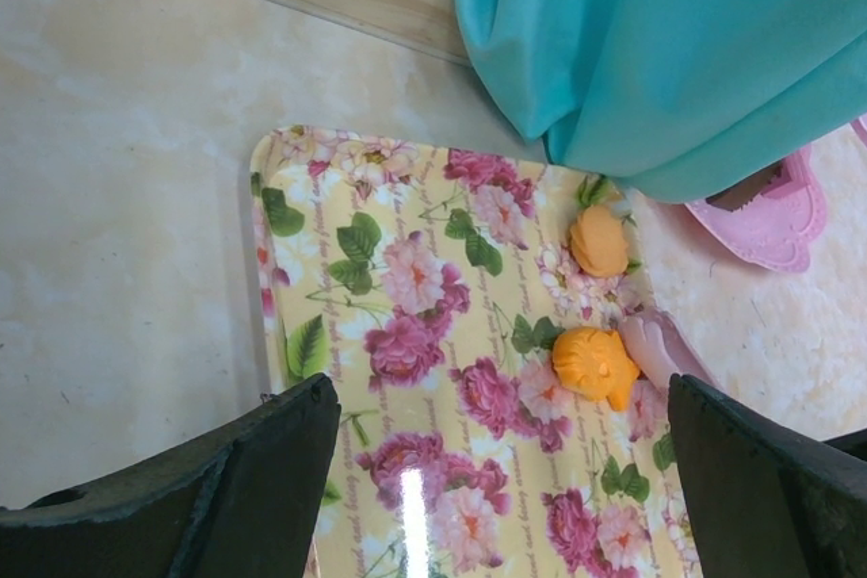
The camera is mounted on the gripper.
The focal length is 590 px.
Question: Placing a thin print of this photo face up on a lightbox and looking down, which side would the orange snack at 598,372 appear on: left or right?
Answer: right

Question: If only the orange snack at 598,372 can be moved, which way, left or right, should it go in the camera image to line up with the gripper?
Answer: left

